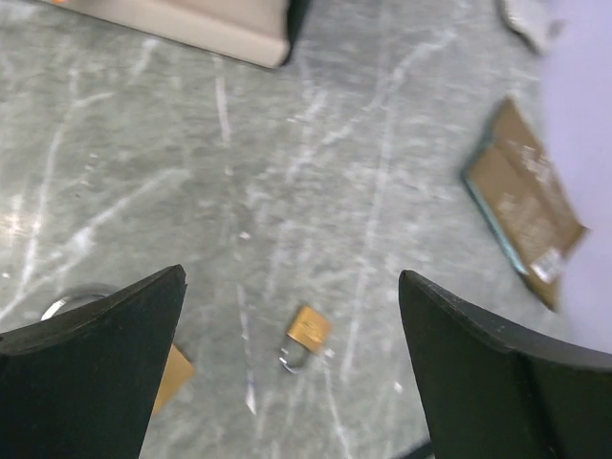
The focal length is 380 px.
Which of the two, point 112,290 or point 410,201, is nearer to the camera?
point 112,290

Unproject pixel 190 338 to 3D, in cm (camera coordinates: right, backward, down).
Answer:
(-8.9, -29.1, 8.3)

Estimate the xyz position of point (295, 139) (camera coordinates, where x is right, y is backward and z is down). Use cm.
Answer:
(-0.8, -35.9, -8.9)

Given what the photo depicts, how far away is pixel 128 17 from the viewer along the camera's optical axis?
0.269 meters

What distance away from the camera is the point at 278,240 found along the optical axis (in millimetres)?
341

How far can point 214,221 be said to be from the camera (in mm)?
308

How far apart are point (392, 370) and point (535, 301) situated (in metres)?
0.334

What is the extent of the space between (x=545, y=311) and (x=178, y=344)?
59.2 cm

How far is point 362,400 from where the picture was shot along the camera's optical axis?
382mm

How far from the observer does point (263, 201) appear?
0.335 meters

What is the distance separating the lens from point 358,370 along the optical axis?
381 mm

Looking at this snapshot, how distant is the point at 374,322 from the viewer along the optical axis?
1.305 ft

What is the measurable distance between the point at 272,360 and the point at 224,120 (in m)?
0.212

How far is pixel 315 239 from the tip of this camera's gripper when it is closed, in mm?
215

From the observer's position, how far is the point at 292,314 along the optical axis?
343 mm

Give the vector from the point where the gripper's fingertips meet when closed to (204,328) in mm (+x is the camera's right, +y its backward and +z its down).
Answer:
(-74, -148, 59)

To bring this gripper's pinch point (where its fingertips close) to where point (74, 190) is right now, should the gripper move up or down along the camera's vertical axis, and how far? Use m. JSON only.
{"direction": "up", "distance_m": 0.046}

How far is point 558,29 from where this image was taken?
2.177ft

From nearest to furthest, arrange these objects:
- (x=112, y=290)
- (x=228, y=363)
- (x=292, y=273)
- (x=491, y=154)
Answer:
(x=112, y=290) → (x=228, y=363) → (x=292, y=273) → (x=491, y=154)

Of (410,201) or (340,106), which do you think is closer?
(340,106)

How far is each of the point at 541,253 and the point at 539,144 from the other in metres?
0.178

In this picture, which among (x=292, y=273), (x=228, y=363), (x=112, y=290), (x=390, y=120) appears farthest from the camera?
(x=390, y=120)

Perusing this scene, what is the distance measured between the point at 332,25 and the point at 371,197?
188mm

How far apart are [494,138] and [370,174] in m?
0.237

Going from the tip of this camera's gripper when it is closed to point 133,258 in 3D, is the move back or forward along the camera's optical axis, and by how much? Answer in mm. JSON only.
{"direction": "forward", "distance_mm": 123}

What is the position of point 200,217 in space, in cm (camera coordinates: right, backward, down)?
(-8.4, -30.2, -1.2)

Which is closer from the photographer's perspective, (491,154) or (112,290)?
(112,290)
